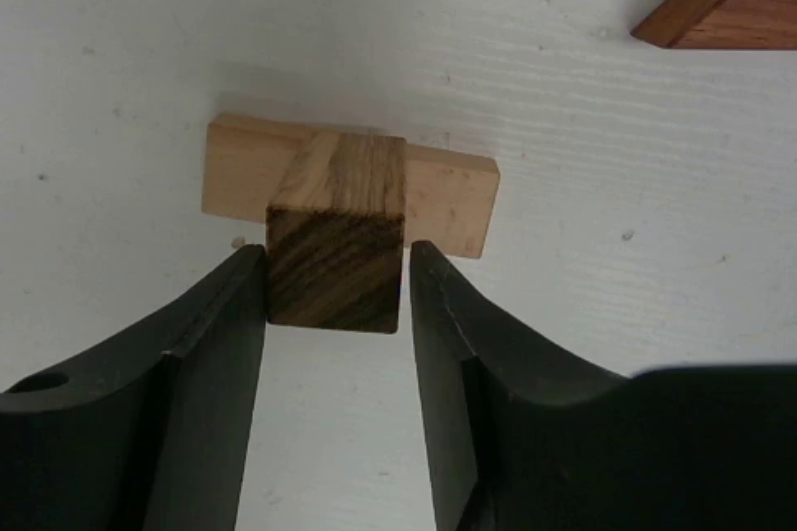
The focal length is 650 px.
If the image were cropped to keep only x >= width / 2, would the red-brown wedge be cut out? No.
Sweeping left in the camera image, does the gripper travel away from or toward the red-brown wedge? Away from.
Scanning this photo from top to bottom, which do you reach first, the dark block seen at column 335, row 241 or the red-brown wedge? The red-brown wedge.
